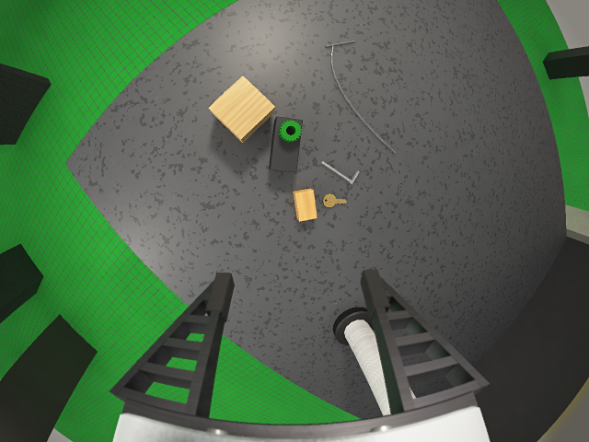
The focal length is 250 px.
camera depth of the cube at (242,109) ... 0.29 m
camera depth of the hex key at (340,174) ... 0.40 m
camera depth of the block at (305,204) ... 0.38 m
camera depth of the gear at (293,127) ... 0.32 m
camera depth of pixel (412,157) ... 0.42 m
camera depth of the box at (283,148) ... 0.34 m
